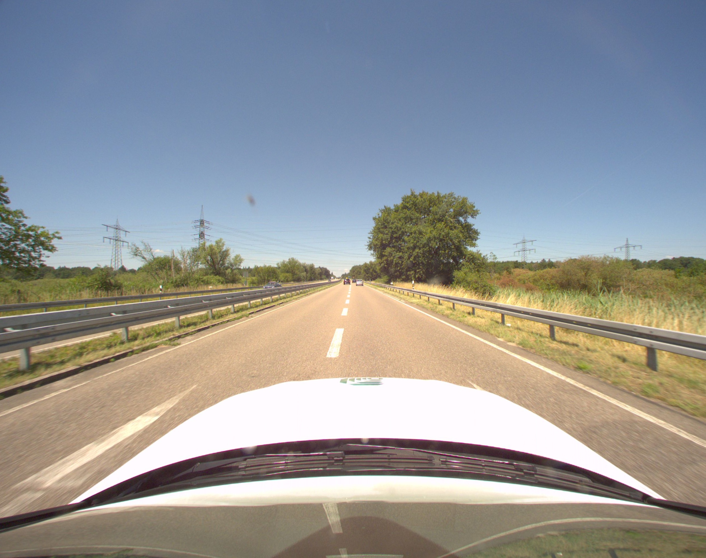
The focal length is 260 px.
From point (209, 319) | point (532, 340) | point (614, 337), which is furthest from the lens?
point (209, 319)

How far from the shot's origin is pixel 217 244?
58575mm

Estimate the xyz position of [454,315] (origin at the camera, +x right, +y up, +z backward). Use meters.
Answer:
(3.76, -1.46, -10.30)

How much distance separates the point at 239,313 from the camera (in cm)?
1185

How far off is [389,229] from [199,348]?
3820 cm

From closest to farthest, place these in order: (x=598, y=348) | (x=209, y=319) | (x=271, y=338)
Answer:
1. (x=598, y=348)
2. (x=271, y=338)
3. (x=209, y=319)

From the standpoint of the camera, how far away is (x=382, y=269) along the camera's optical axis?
150ft

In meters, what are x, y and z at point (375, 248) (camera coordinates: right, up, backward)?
(3.15, 5.00, -47.02)

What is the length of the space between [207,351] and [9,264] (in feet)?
88.8

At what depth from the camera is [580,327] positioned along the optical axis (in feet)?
17.0

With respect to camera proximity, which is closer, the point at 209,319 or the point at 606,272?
the point at 209,319

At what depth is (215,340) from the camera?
6.90m

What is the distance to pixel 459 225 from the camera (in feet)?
127

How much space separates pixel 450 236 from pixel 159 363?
113ft

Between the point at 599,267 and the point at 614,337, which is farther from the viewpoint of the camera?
the point at 599,267

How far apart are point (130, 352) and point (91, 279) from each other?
31.4m

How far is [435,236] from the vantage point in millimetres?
34904

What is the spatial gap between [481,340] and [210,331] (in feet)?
26.0

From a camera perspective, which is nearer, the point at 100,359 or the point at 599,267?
the point at 100,359

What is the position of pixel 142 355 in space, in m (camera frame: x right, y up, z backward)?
(-4.61, -1.64, -5.65)

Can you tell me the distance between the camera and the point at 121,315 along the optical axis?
686 cm

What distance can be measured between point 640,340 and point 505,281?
118 feet

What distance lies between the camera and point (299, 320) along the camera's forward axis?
1006 centimetres
